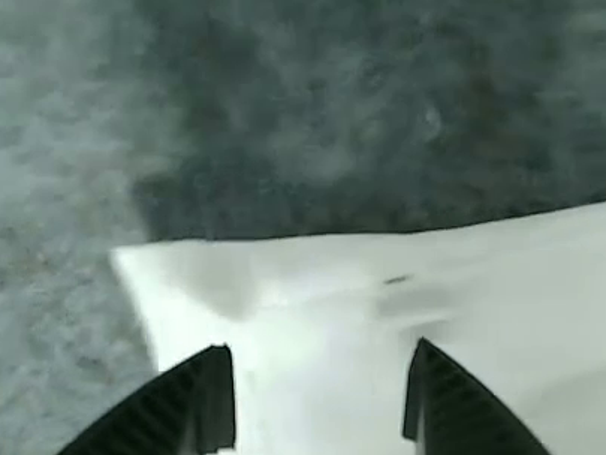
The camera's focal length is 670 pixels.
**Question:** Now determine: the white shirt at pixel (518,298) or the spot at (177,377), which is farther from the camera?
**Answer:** The white shirt at pixel (518,298)

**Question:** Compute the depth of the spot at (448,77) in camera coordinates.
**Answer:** About 5.3 inches

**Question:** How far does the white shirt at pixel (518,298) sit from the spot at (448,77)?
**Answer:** About 2.1 inches

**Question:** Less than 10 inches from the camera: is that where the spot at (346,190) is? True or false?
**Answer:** True

